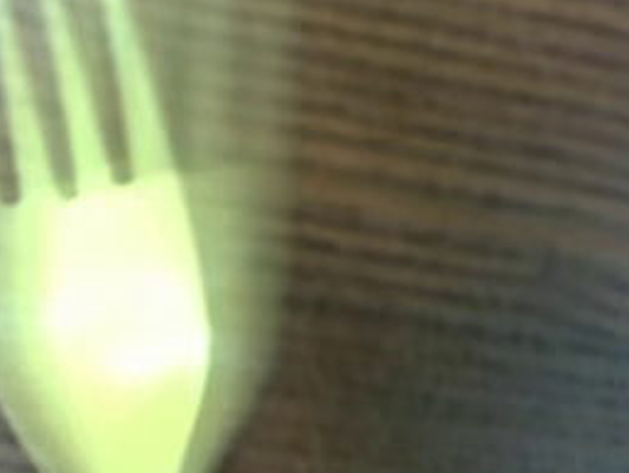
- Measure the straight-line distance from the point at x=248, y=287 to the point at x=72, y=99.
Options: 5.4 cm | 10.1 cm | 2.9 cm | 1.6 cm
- 2.9 cm
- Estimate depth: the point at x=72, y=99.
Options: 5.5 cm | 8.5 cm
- 8.5 cm
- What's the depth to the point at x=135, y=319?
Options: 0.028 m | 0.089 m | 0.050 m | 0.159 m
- 0.089 m
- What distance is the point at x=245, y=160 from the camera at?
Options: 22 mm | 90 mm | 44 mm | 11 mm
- 90 mm
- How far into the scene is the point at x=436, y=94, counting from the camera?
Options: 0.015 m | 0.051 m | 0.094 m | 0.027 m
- 0.094 m
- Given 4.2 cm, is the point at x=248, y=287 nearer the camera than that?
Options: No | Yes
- No
